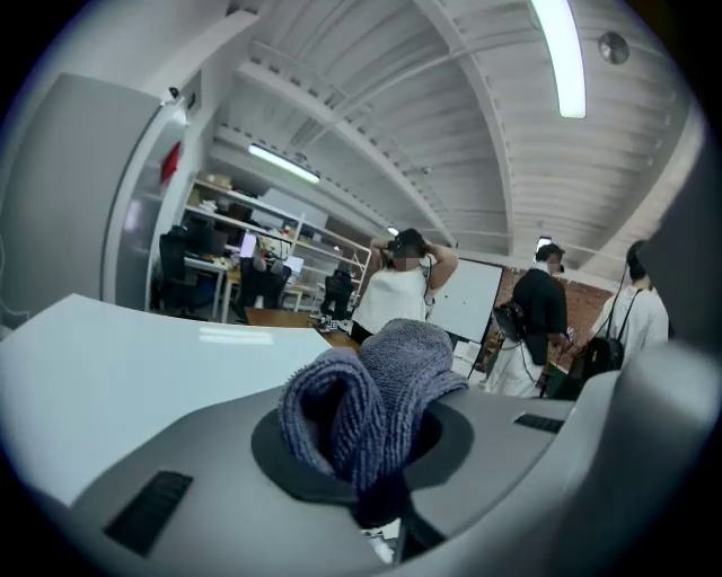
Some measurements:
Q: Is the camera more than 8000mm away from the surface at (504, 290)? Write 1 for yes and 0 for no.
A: 0
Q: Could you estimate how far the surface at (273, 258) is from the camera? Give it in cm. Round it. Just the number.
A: 144
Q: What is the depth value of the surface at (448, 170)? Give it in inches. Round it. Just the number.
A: 78
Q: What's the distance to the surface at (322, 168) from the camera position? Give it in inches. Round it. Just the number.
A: 113
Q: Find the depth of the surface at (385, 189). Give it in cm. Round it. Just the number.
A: 311
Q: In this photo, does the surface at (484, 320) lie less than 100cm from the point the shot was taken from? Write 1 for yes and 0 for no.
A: 0
